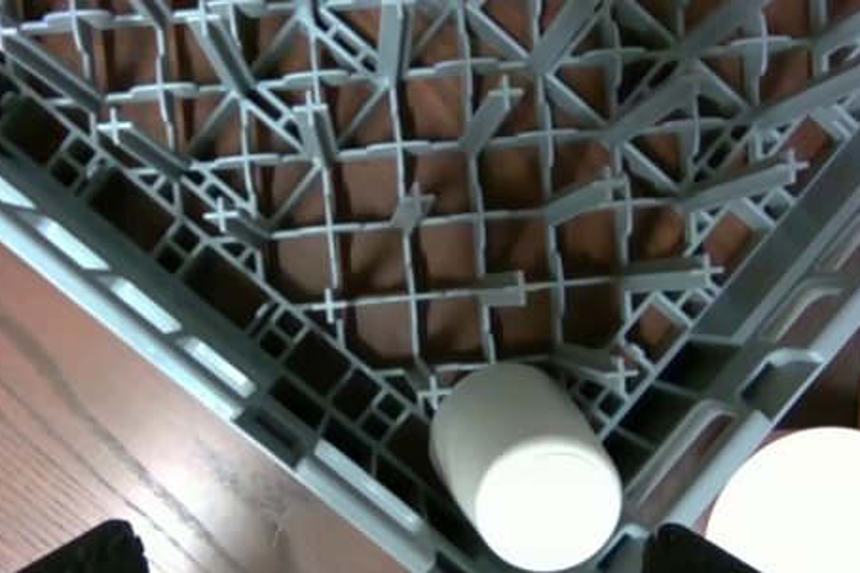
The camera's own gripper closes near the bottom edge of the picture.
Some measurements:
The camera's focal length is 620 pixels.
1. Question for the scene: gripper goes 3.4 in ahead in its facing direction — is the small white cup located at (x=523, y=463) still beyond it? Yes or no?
yes
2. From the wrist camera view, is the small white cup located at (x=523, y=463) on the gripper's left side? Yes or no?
no
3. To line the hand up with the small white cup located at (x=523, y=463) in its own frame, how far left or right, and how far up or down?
2.0 in right, 2.8 in down
